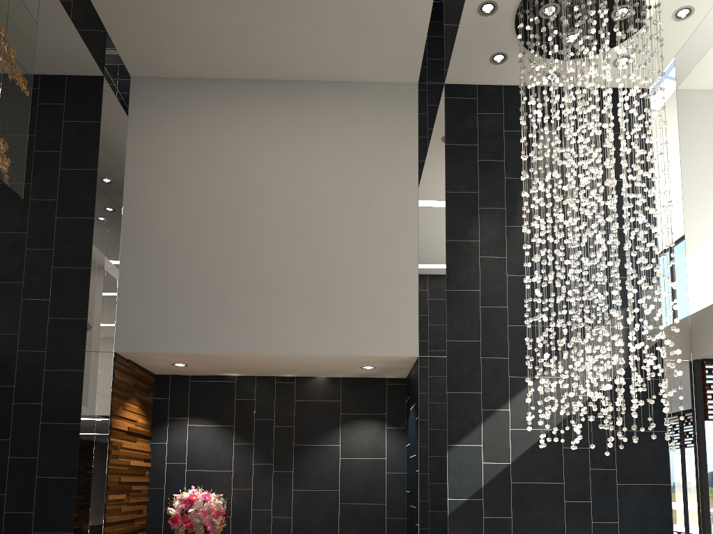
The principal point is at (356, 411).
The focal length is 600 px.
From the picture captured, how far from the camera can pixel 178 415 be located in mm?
7535

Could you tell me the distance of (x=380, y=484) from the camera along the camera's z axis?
7480 millimetres

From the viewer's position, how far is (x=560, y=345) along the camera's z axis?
193 inches

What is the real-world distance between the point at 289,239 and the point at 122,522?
359 cm

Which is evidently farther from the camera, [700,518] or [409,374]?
[409,374]

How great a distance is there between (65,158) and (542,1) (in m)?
5.12

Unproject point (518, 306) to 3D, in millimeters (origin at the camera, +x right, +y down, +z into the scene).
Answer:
(1740, -1120, 6453)

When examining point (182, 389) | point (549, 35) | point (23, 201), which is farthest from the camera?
point (182, 389)

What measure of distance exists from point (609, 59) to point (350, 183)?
9.10ft

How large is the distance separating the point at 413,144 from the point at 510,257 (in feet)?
5.48

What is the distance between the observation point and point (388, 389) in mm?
7629

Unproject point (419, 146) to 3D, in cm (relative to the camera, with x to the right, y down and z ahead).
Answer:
(70, -294, 666)

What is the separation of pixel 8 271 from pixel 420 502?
16.4 ft

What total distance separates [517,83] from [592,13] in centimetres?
139

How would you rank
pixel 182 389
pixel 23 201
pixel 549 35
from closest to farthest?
pixel 549 35 < pixel 23 201 < pixel 182 389

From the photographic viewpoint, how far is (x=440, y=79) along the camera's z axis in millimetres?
6688

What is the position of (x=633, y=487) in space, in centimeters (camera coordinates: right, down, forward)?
(288, 80, 624)

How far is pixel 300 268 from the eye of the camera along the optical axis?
6461 mm

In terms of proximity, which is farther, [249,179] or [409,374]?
[409,374]

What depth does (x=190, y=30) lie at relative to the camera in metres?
6.01

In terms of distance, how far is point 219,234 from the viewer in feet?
21.3

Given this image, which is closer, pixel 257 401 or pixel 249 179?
pixel 249 179

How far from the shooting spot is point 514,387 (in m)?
6.35
